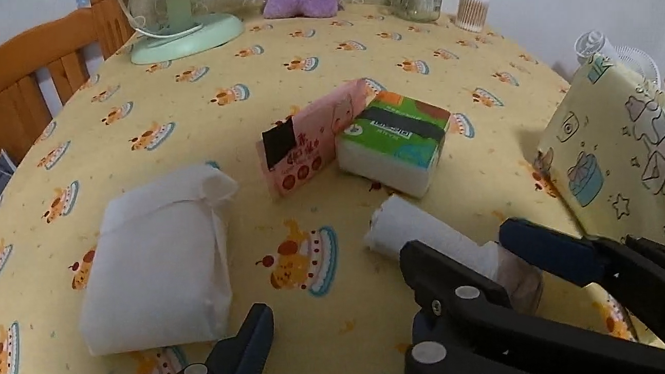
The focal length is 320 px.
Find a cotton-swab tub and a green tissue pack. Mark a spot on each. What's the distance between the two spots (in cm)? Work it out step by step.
Cotton-swab tub: at (473, 11), depth ≈ 42.6 cm
Green tissue pack: at (395, 140), depth ≈ 16.5 cm
Difference across the image ≈ 39.7 cm
Depth difference = 42.6 - 16.5 = 26.1 cm
Distance = √(difference across the image² + depth difference²) = √(39.7² + 26.1²) = 47.5 cm
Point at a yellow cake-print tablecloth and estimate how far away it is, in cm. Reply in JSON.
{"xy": [327, 76], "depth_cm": 26.7}
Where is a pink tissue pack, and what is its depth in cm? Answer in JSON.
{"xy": [308, 140], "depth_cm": 16.1}
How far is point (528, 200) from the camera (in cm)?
17.8
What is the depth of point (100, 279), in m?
0.108
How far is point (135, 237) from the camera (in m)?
0.118
